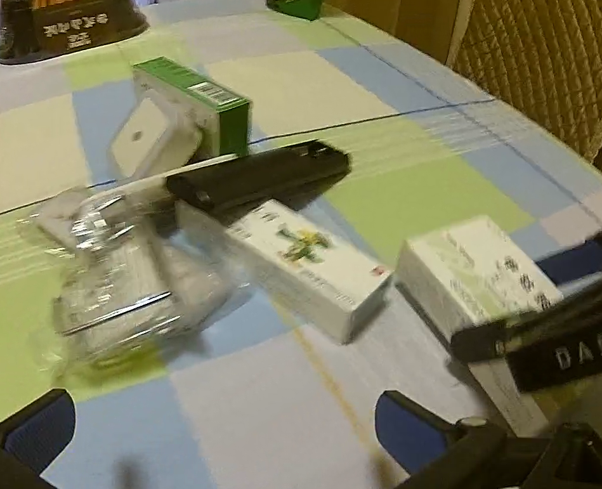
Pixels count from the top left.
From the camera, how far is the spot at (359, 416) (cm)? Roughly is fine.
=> roughly 21 cm
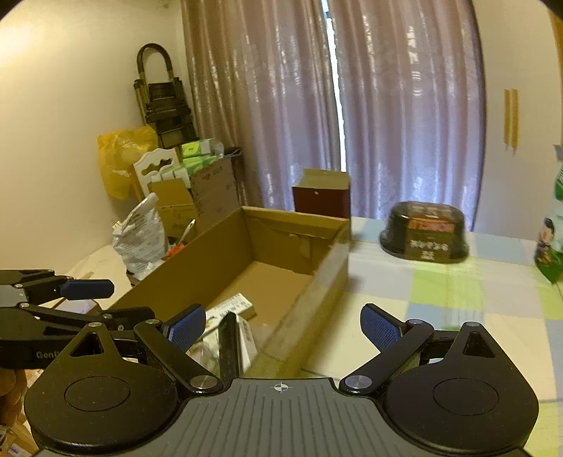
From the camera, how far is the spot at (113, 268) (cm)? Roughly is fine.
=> roughly 115 cm
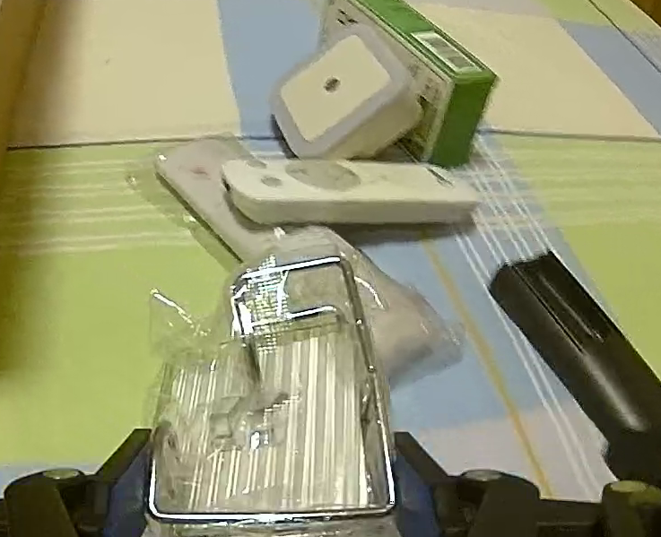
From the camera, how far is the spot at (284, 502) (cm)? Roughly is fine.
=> roughly 13 cm
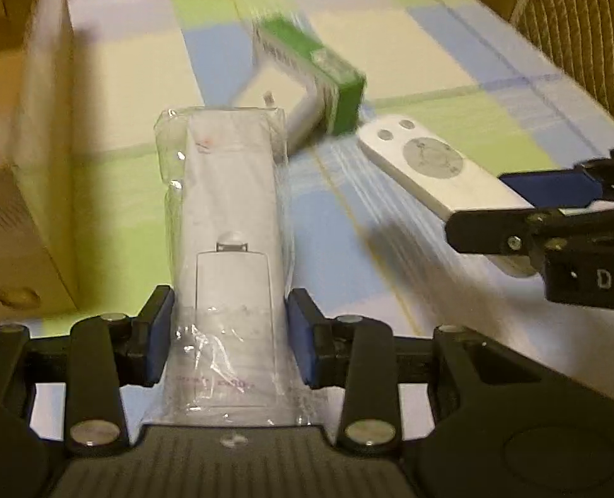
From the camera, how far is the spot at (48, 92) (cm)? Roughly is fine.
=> roughly 25 cm
